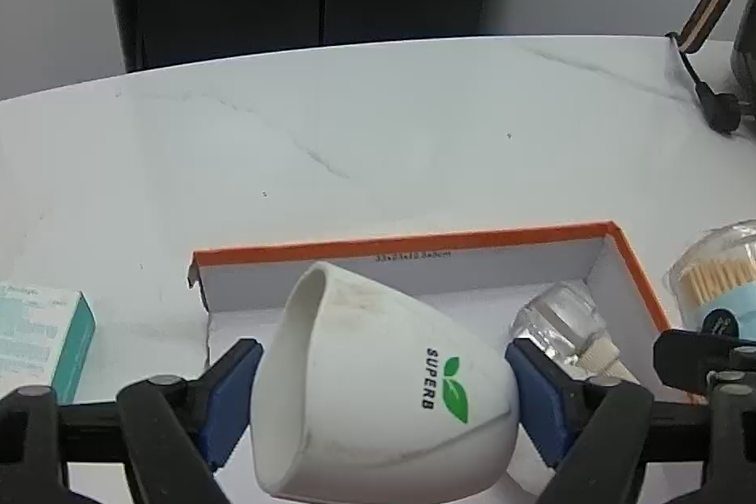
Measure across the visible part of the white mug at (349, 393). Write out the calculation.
Actual span ≈ 6.2 cm
Opposite edges: (258, 369), (515, 438)
Span in the image = sqrt((515 - 258)^2 + (438 - 369)^2) = 266 px
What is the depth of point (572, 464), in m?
0.07
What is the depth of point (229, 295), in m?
0.30
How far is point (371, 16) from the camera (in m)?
1.34
